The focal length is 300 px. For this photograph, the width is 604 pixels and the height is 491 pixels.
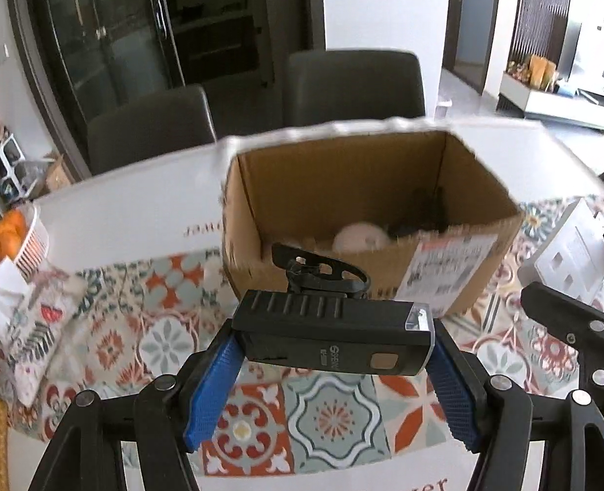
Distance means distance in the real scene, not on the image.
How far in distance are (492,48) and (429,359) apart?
308.6 cm

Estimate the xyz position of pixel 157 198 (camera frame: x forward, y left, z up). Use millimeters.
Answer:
(512, 270, 86)

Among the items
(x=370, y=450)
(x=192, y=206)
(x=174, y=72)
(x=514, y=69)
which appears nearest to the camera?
(x=370, y=450)

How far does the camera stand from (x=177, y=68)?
48.44 inches

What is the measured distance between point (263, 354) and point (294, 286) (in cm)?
3.2

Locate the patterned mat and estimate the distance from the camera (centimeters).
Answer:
(331, 418), 25.9 centimeters

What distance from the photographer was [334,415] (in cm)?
26.1

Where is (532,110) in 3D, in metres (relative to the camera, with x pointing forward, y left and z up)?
(1.742, -1.839, 1.122)

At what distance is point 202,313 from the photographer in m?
0.351

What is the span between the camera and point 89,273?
1.362 ft

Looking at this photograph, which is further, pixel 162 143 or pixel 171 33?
pixel 171 33

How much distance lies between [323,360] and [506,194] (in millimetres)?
217

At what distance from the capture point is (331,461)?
23.1 centimetres

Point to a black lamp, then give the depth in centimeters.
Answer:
(336, 340), 9.5 centimeters

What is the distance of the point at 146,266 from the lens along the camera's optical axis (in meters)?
0.410

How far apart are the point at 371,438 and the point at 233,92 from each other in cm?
301.4

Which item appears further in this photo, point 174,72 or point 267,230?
point 174,72

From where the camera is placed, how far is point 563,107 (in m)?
1.659

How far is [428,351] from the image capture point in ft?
0.288
